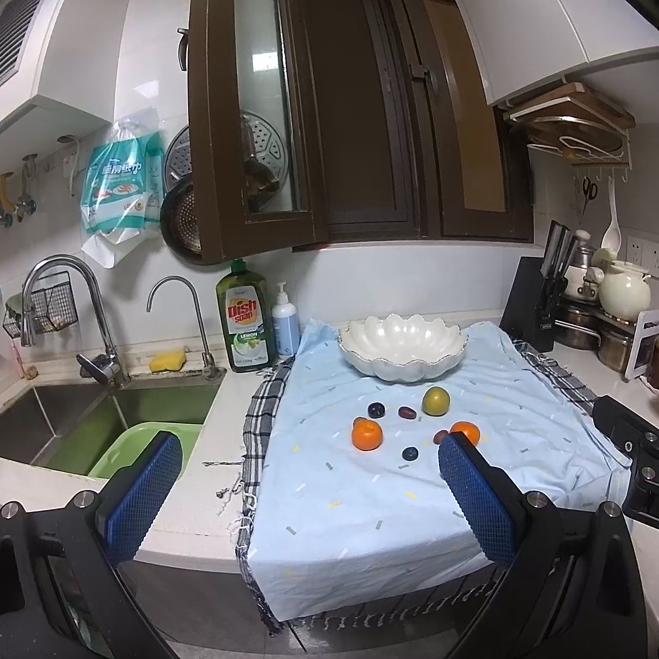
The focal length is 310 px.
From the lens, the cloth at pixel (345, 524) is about 0.30m away.
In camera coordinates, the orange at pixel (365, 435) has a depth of 0.42m.
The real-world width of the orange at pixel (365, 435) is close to 0.04m.
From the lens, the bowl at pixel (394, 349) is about 0.73m away.
